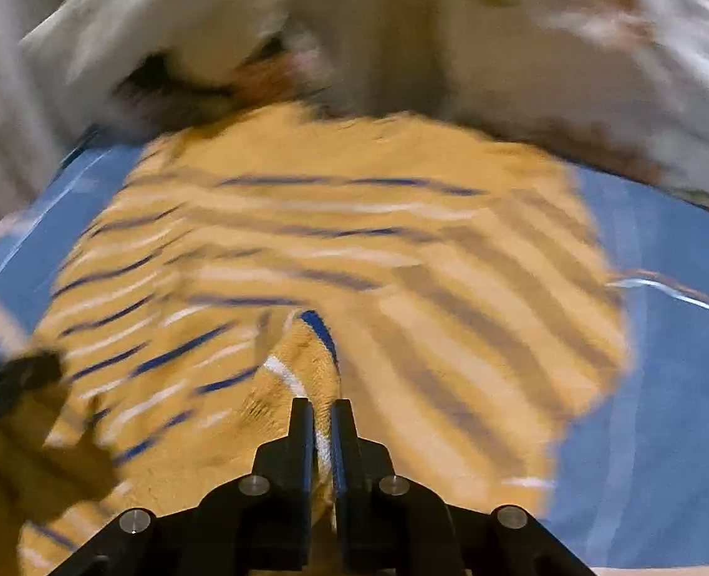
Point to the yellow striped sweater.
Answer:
[303, 354]

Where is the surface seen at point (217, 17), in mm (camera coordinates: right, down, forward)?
(-132, -283, 305)

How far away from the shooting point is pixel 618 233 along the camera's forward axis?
10.57 inches

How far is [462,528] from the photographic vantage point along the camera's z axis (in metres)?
0.07

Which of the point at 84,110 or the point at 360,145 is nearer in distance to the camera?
the point at 360,145

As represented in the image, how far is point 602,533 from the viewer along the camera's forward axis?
14.2cm

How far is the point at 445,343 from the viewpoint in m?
0.22

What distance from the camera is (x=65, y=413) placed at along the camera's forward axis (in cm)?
20.7

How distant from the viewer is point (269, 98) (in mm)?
413

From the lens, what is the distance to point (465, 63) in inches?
13.02

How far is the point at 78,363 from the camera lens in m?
0.23

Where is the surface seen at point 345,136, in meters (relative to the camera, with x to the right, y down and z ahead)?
(-0.006, -0.153, 0.366)

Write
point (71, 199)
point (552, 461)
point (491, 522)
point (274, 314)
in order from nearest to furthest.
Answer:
point (491, 522) < point (552, 461) < point (274, 314) < point (71, 199)

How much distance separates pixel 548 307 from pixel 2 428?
1.380 ft

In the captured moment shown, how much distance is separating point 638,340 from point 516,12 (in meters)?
0.28

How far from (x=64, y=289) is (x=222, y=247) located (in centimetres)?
16.3

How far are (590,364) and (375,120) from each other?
12.41 inches

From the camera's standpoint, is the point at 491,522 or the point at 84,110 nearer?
the point at 491,522
